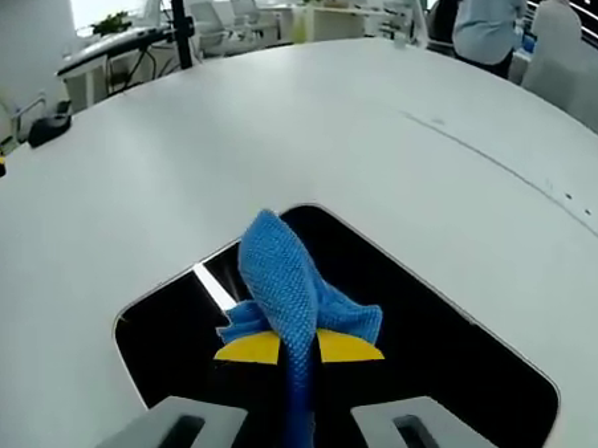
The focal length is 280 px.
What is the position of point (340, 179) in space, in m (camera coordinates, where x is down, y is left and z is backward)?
(-0.036, -0.034, -0.227)

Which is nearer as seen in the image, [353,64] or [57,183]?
[57,183]

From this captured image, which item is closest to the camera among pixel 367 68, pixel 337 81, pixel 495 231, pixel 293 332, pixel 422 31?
pixel 293 332

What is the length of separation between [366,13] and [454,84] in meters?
3.463

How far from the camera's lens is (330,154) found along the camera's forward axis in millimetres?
254

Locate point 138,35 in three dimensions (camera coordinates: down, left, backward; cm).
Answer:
(-39.5, 33.5, -41.6)

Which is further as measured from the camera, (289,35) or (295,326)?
(289,35)

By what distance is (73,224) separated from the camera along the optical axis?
188mm

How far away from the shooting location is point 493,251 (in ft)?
0.564

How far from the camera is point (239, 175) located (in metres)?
0.230

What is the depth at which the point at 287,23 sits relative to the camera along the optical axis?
3.461 metres

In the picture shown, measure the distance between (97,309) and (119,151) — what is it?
20.6cm

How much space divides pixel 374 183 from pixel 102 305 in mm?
222

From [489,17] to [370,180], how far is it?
5.626ft

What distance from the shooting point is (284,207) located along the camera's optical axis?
20.4 centimetres

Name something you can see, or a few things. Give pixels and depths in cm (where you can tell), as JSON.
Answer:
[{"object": "mirror", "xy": [440, 339]}, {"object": "cloth", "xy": [288, 294], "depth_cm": 10.9}]

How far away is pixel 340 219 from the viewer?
7.36 inches

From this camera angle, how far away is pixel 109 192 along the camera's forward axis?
21.7 centimetres
